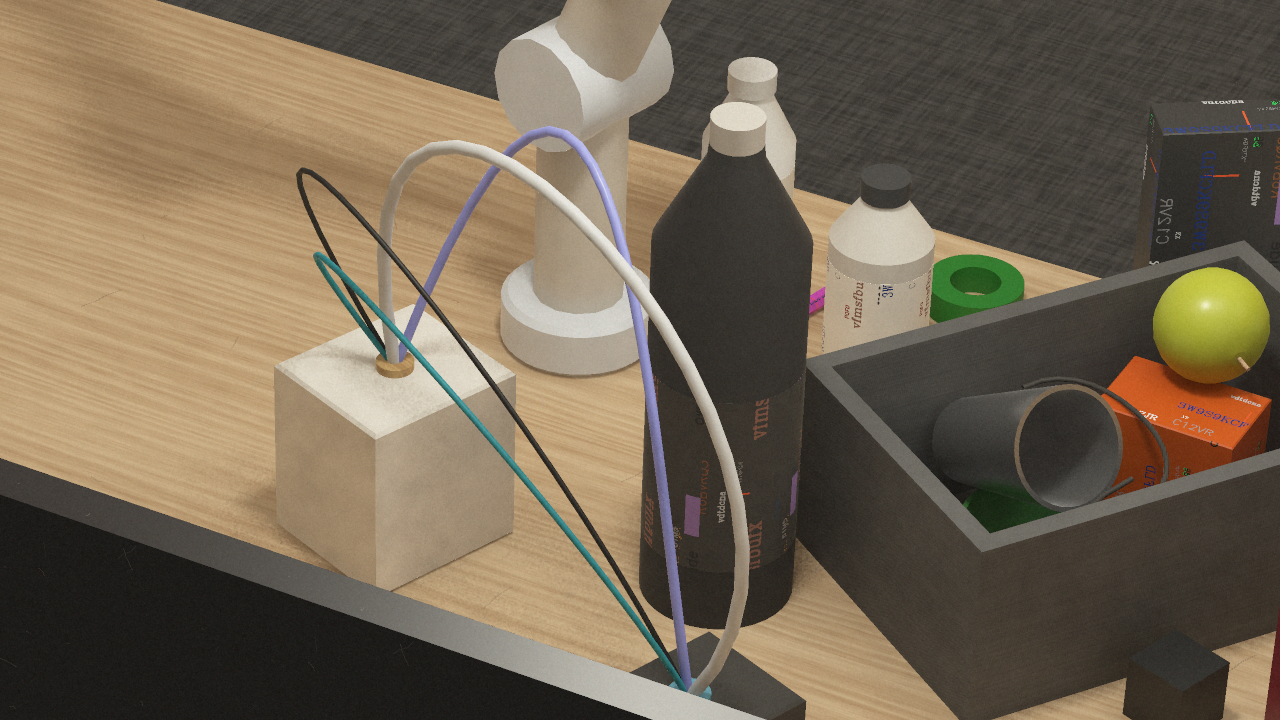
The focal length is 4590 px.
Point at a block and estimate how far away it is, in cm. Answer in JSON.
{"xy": [1176, 681], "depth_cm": 249.5}
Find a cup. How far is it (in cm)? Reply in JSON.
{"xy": [1032, 445], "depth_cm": 264.1}
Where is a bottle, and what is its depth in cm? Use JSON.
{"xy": [745, 367], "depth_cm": 248.5}
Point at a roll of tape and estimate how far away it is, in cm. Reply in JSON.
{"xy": [975, 280], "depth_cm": 287.3}
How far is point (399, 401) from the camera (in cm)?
256.2
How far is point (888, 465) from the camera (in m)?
2.53
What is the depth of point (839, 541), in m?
2.61
